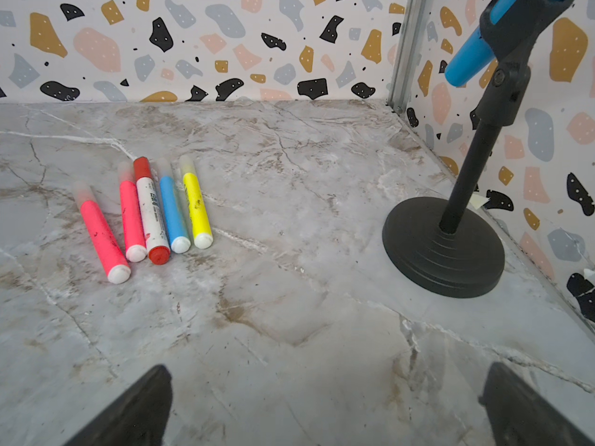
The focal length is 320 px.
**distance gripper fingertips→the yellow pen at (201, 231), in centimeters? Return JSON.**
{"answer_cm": 21.8}

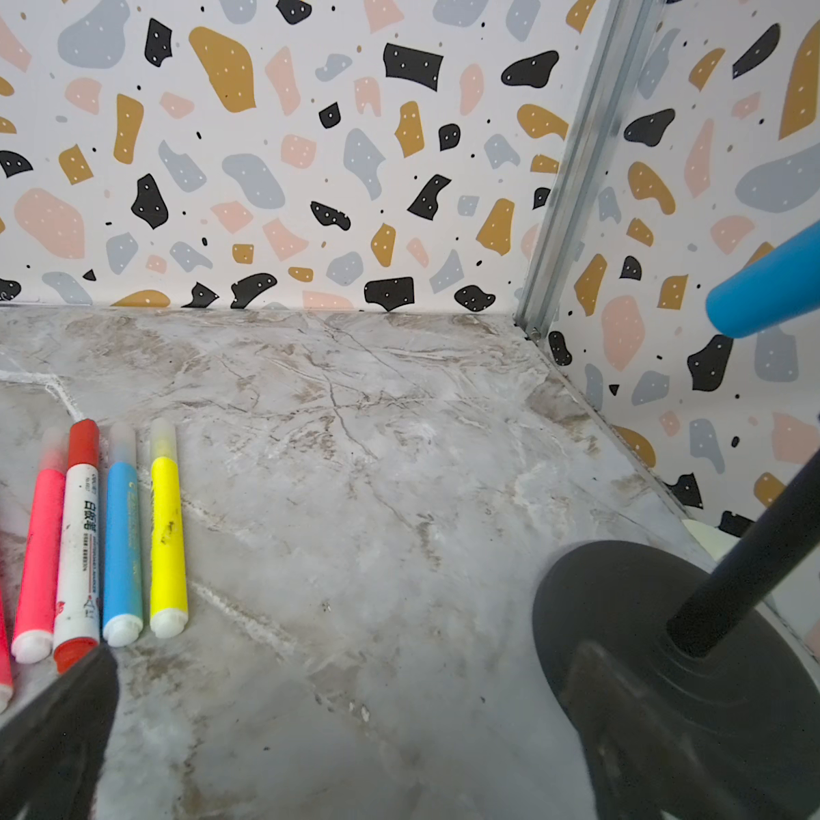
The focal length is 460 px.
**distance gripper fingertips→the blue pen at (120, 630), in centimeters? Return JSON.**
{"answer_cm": 13.9}

